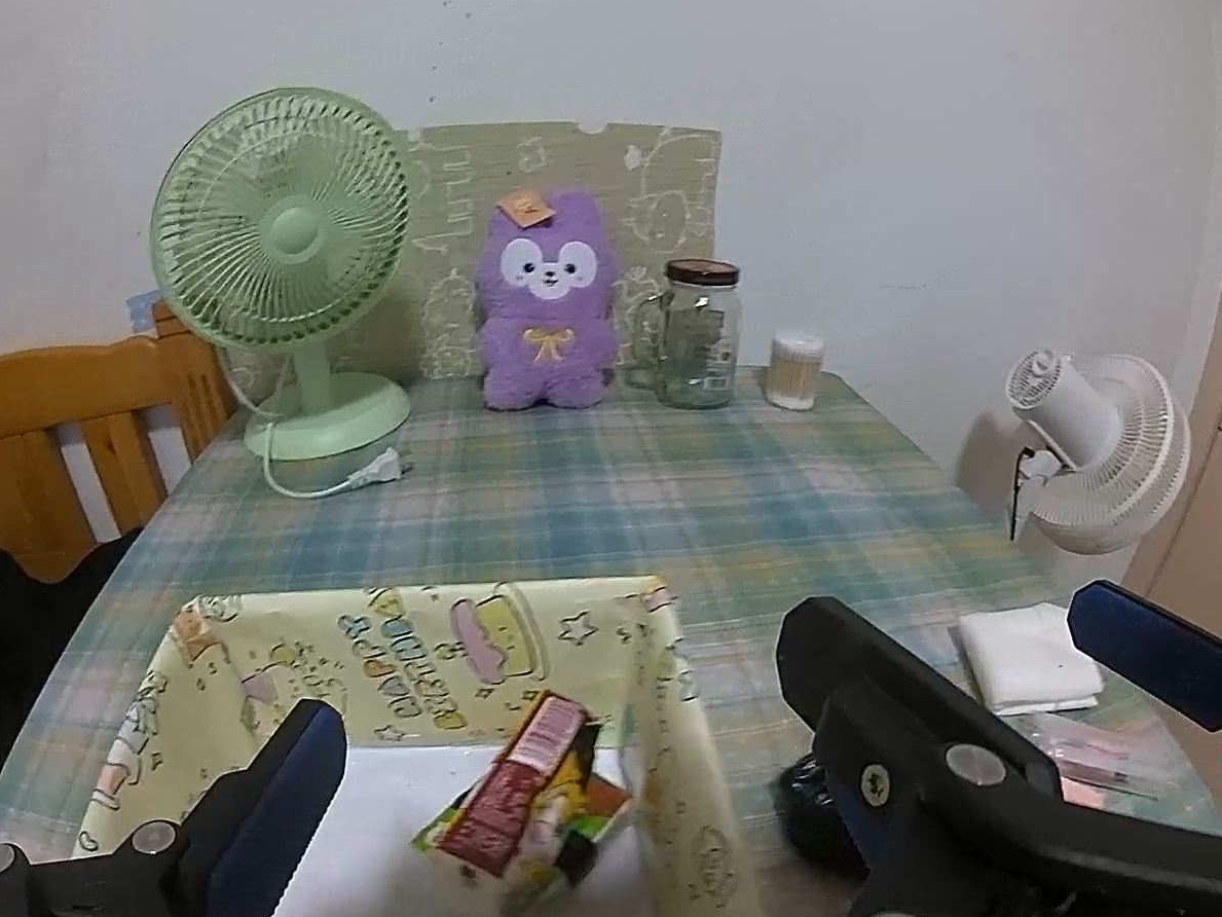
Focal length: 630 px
> A gripper sweeps horizontally across the image from the left edge to the right edge. Which does it pass first, the purple plush toy or the green fan? Return JSON.
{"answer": "the green fan"}
> If the camera pans left, does the green fan leave the frame earlier or later than whatever is at the centre right now? Return JSON.
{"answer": "later"}
> Turning the image 90 degrees clockwise, in which half would the yellow cartoon-print box at [411, 664] land, top or bottom? Return JSON.
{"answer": "top"}
> Would the purple plush toy need a longer hook than the green fan to pull it in to the camera? Return JSON.
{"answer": "yes"}
